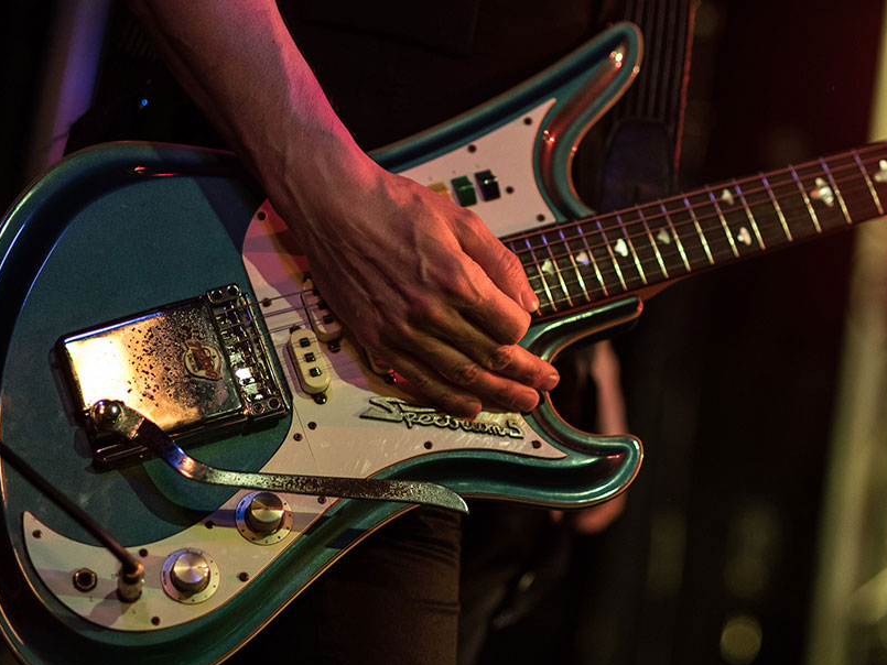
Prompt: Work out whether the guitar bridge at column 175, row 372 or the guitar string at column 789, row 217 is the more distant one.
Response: guitar string

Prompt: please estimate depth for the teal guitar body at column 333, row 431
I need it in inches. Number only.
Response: 26.5

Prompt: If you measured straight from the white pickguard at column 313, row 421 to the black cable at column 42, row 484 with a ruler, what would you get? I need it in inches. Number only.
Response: 5.9

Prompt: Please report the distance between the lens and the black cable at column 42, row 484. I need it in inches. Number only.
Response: 23.8

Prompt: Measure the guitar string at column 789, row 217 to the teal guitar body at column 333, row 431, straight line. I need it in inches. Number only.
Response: 12.9

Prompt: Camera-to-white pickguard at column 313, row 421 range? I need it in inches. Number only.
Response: 26.5

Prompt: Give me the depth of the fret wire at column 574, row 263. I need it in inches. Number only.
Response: 28.4

